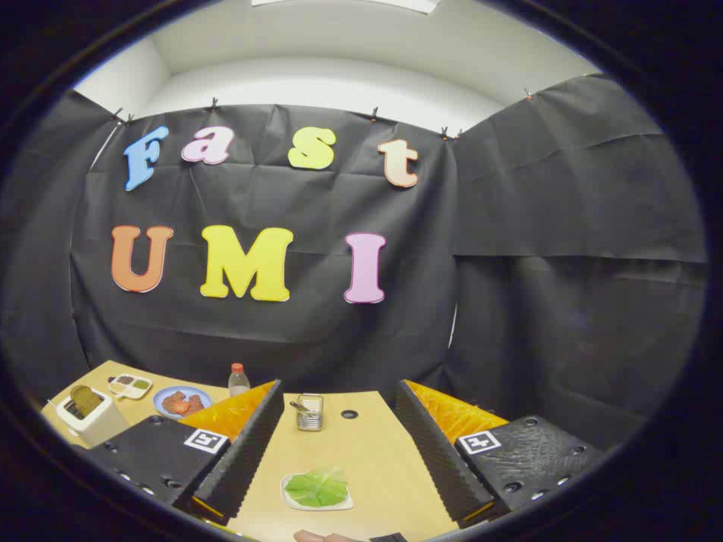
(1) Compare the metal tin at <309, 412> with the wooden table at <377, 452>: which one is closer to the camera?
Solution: The wooden table.
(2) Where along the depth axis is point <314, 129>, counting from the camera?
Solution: Approx. 89.7 cm.
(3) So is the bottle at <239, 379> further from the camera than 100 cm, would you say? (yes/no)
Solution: No.
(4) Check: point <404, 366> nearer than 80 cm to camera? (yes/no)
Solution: No.
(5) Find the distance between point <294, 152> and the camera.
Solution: Approx. 87.6 cm.
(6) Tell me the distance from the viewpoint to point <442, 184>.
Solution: Approx. 105.1 cm.
